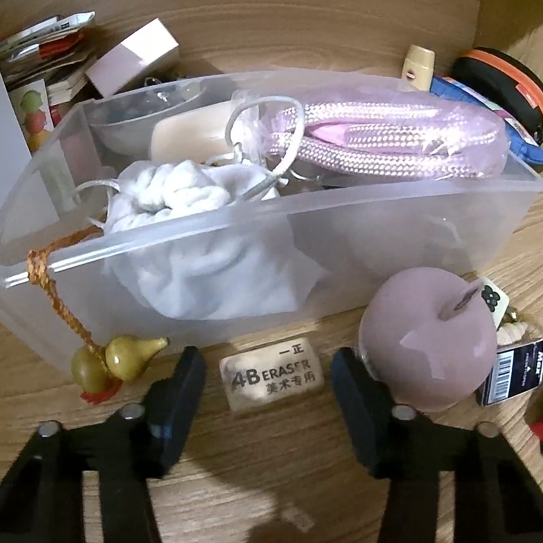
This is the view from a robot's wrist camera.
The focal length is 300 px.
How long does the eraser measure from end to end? about 40 mm
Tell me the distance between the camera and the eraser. about 113 mm
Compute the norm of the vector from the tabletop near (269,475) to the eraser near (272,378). about 40 mm
